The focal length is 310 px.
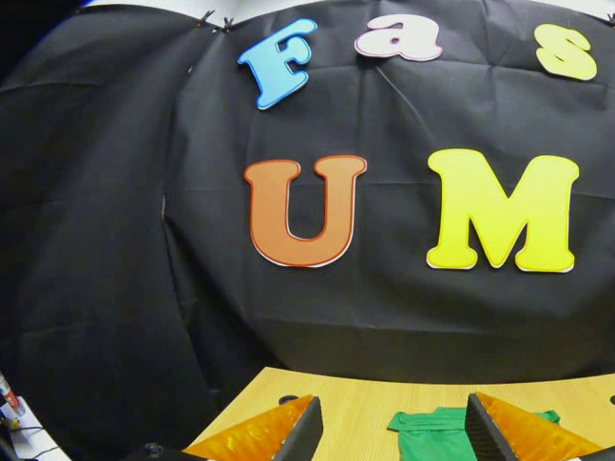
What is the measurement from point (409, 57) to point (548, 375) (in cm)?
100.4

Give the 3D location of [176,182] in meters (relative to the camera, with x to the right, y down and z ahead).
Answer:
(-0.379, -0.164, 0.801)

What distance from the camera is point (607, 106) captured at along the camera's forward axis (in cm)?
43.2

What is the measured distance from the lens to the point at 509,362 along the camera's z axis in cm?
52.6

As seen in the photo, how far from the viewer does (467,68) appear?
59.2 centimetres

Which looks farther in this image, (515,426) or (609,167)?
(609,167)

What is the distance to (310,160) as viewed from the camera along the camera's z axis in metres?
0.722

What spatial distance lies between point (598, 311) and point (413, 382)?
507 mm

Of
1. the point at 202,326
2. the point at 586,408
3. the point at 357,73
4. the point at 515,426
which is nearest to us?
the point at 515,426

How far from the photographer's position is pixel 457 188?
1.904ft

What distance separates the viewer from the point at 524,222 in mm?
519

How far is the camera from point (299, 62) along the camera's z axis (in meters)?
0.764

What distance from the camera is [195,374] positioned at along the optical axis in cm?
79.3

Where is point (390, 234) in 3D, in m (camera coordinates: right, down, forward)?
(0.177, 0.008, 0.639)

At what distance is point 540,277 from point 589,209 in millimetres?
224

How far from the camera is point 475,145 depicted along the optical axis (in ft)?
1.881

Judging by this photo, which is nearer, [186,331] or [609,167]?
[609,167]

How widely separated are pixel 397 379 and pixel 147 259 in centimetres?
73.6

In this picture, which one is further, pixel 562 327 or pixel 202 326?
pixel 202 326

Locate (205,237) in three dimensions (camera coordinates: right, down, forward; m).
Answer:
(-0.272, 0.011, 0.777)

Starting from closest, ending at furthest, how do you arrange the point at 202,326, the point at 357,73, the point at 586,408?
the point at 586,408, the point at 357,73, the point at 202,326

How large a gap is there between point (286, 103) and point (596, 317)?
0.998 meters

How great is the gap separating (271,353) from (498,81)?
38.75 inches
